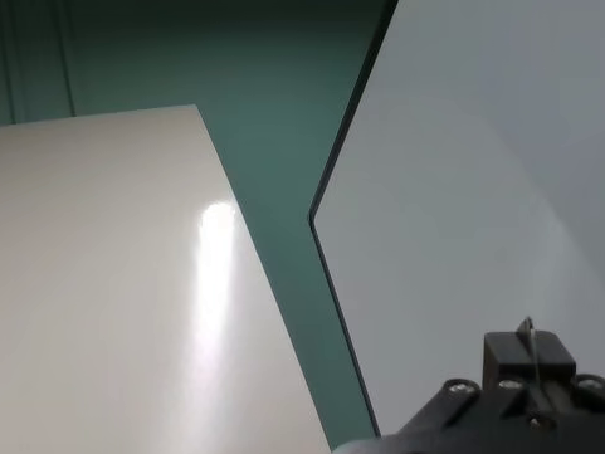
The camera is separated from the surface at (313, 366) by 163.9 cm.
The camera is separated from the surface at (541, 219) by 50.4 cm.
The camera is separated from the surface at (30, 42) by 195.6 cm.
The camera is separated from the surface at (535, 33) by 48.8 cm.
The camera is separated from the surface at (468, 23) by 56.3 cm.
The camera is separated from the surface at (432, 262) by 66.9 cm.
The scene depth at the surface at (63, 355) is 131.8 cm.
